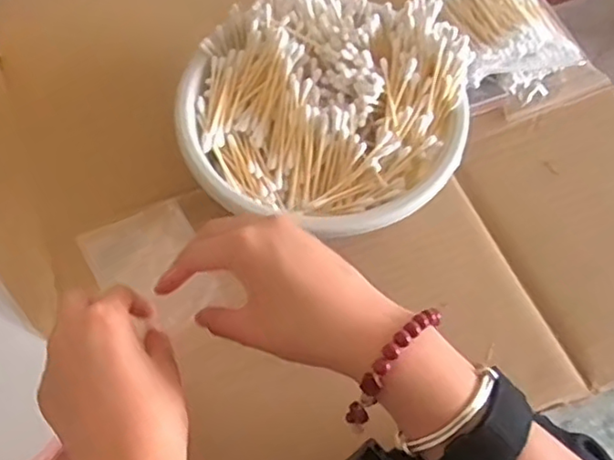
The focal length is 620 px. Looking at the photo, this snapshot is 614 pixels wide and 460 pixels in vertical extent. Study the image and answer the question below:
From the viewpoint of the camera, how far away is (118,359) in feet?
0.954

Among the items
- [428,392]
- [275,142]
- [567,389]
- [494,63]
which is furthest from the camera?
[494,63]

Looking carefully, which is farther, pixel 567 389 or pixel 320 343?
pixel 567 389

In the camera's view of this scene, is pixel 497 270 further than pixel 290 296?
Yes

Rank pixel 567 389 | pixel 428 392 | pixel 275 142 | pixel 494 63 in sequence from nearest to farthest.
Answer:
pixel 428 392 → pixel 567 389 → pixel 275 142 → pixel 494 63

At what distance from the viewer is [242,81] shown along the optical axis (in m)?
0.447

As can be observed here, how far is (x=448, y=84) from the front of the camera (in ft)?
1.416

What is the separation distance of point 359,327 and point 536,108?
31.1 centimetres

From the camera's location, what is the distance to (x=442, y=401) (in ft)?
0.909

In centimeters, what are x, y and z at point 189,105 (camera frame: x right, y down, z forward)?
(-8.3, -8.7, 43.9)

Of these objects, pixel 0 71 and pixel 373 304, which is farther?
pixel 0 71

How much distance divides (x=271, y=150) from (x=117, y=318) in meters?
0.184

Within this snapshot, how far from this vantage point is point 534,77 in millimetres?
511

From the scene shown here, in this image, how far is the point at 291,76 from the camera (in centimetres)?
43.5

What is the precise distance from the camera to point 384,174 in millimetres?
436

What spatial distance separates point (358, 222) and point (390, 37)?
5.78 inches

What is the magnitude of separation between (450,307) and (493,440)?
172 millimetres

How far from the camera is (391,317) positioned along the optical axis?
293mm

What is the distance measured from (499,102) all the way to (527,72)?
0.112 feet

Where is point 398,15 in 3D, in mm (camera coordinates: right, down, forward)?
(65, -154, 463)

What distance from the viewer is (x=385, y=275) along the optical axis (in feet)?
1.499

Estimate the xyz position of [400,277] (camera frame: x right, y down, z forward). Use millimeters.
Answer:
(68, 36, 455)

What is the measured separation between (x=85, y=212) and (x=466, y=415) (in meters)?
0.318
